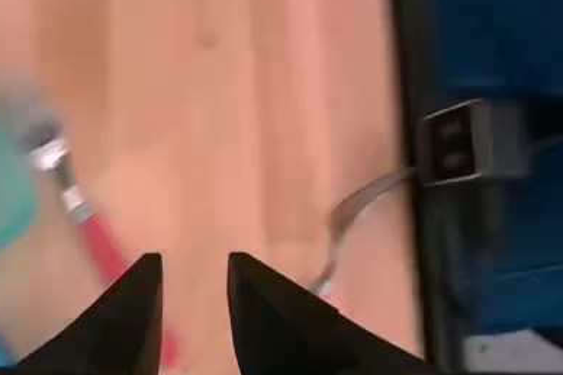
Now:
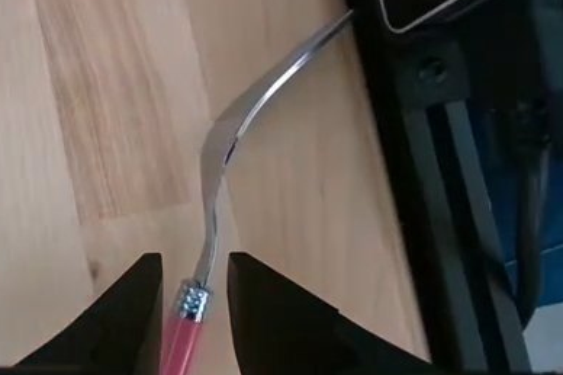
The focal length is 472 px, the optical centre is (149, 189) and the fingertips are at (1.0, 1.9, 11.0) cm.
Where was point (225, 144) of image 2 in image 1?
[341, 220]
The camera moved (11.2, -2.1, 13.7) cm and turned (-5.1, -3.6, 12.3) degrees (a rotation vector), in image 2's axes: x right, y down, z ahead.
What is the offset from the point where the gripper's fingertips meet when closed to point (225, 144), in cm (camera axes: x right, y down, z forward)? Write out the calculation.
Match in image 1: (341, 220)
Lens distortion: small
Without the rotation = (341, 220) rotated by (5.1, 3.6, -12.3) degrees = (374, 132)
Parallax in x = 374 − 225 = 149 px
Pixels from centre = 374 − 149 = 225 px
Depth = (focal length × move right − pixels from centre × move ahead) / parallax = (472 × 11.2 − 225 × 13.7) / 149 = (5286.4 − 3082.5) / 149 = 2203.9 / 149 = 14.8 cm
Right of the camera = (x − centre x) × depth / focal length = (225 − 149) × 14.8 / 472 = 2.4 cm
Down from the camera = (y − centre y) × depth / focal length = (144 − 189) × 14.8 / 472 = -1.4 cm
Offset = (right, down, depth) − fingertips = (2.4, -1.4, 14.8) − (1.0, 1.9, 11.0) = (1.4, -3.3, 3.8) cm
Between the fingers? no
